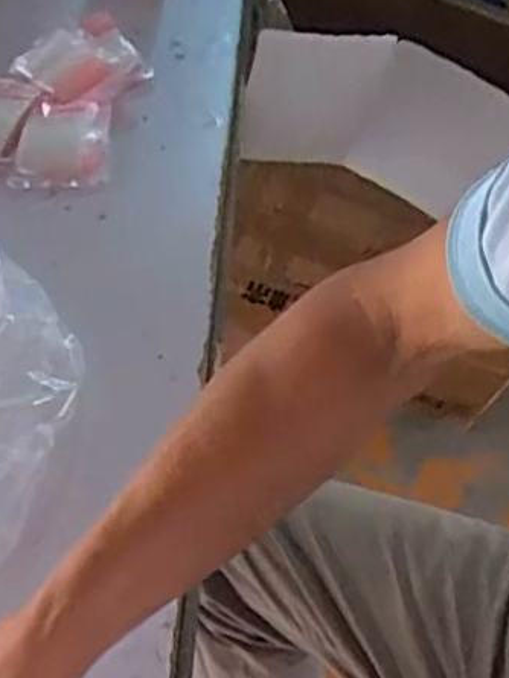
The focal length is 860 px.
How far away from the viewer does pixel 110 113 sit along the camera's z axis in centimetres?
75.5

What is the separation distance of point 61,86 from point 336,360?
481mm

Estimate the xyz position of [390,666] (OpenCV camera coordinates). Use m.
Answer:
(0.094, 0.225, 0.572)

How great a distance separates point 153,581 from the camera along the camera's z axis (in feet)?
1.179

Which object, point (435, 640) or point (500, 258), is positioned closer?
point (500, 258)

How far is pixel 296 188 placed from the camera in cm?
110.6

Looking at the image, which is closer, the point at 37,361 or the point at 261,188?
the point at 37,361

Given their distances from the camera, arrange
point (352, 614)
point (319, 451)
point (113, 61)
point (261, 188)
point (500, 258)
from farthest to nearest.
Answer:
point (261, 188)
point (113, 61)
point (352, 614)
point (319, 451)
point (500, 258)

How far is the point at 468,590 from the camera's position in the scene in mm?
597

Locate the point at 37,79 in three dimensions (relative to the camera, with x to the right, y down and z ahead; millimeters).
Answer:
(-191, -226, 786)

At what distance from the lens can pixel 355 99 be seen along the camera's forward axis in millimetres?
970

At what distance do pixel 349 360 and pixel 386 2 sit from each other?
867 mm

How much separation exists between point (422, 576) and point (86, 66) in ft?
1.693

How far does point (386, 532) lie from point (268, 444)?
0.281 meters

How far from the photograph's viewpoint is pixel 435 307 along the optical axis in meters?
0.385

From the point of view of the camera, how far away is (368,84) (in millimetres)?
969

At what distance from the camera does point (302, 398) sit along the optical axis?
0.378 m

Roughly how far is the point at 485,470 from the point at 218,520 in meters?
1.051

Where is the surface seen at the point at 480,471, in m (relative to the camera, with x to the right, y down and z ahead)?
(0.359, 0.210, 1.343)

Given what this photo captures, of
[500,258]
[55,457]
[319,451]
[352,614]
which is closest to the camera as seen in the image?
[500,258]

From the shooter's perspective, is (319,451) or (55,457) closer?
(319,451)

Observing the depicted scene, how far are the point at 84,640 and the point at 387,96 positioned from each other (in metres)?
0.804

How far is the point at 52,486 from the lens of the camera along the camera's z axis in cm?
49.2
